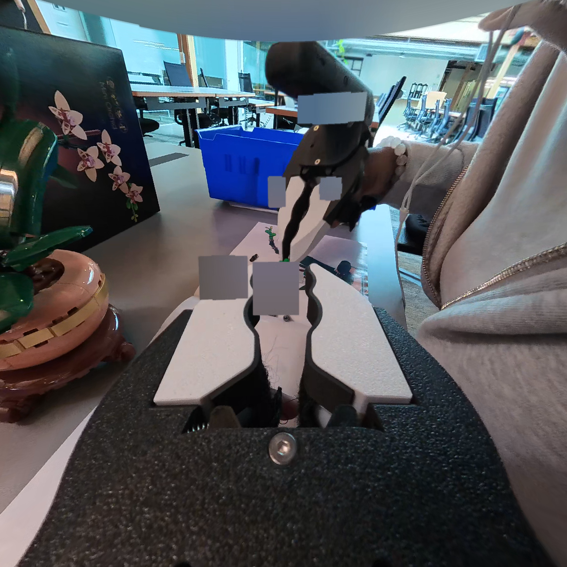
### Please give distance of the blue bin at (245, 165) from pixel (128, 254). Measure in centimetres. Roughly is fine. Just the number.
22

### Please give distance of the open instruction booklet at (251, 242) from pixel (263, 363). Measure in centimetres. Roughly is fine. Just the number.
19

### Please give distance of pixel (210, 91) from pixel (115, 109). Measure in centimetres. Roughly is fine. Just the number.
334

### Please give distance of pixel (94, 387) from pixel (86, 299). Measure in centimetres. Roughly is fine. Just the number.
7

